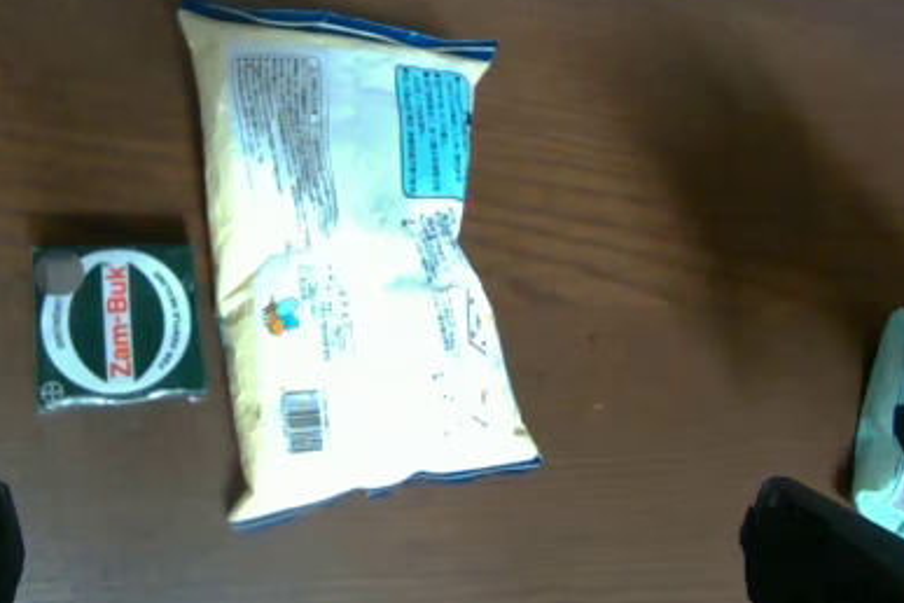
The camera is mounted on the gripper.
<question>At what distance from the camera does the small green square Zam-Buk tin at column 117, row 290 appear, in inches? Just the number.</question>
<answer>11.6</answer>
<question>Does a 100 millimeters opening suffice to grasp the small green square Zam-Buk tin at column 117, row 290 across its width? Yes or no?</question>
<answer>yes</answer>
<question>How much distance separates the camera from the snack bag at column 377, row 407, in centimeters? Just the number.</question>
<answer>30.5</answer>
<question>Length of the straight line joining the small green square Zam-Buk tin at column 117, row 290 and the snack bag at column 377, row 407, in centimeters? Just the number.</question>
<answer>11.2</answer>
